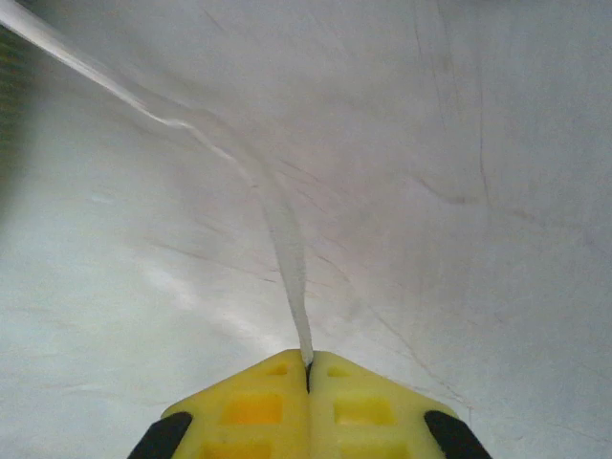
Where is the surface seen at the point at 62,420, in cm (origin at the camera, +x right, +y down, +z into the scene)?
(-12.3, 9.8, 19.2)

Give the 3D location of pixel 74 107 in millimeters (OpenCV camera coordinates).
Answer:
(-104, -56, 170)

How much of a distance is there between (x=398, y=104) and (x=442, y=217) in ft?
0.159

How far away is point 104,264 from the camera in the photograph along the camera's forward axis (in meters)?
0.178

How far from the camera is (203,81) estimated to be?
0.160 metres

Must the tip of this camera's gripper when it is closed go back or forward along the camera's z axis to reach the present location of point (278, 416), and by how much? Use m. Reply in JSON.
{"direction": "back", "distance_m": 0.024}

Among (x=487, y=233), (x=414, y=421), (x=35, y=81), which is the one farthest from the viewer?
(x=35, y=81)

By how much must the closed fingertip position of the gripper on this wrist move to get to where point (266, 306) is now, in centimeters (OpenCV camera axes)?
(-1.7, -0.1, 7.5)

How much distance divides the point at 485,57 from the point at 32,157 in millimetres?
203

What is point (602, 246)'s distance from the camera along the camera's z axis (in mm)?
144

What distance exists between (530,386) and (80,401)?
0.211m

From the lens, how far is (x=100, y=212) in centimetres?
17.4

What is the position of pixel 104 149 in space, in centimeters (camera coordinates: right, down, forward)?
(-9.0, -3.7, 17.0)

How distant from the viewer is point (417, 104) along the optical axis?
14.8 cm

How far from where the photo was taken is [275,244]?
0.164 metres

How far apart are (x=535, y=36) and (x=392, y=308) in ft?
0.386

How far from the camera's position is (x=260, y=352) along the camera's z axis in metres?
0.171

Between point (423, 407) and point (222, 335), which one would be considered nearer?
point (423, 407)

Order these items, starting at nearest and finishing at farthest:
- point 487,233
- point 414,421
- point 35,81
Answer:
point 414,421 < point 487,233 < point 35,81

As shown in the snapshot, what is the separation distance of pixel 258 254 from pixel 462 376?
101 millimetres

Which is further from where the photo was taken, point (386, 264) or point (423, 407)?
point (386, 264)

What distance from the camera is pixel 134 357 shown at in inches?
7.13

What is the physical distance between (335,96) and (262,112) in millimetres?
31

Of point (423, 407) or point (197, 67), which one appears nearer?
point (423, 407)

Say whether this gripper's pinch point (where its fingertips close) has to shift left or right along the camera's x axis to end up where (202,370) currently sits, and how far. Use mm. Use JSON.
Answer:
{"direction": "left", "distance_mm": 48}

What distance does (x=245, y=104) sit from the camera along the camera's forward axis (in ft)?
0.519

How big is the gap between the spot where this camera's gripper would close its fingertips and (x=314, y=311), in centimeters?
7.2
